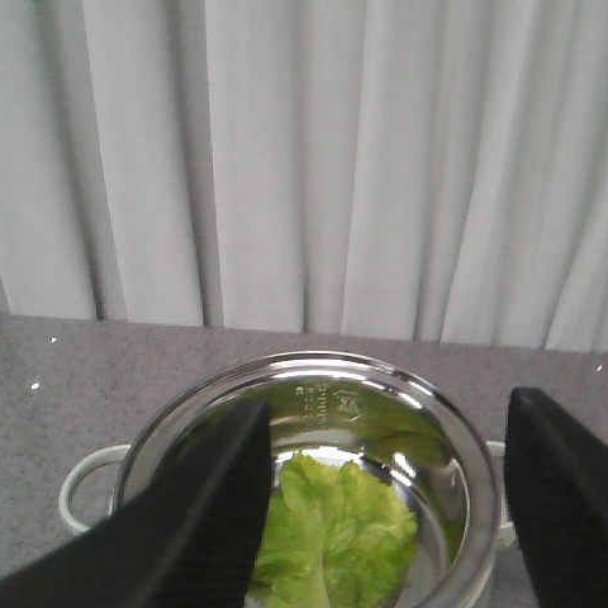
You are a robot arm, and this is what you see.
Q1. After a 0.6 m push forward along its pointing axis, is the end effector still shy of the pot?
A: No B: Yes
A1. A

Q2. Give me the side offset to the pot, measured from the fingertips.
A: right 0.03 m B: left 0.03 m
A2. B

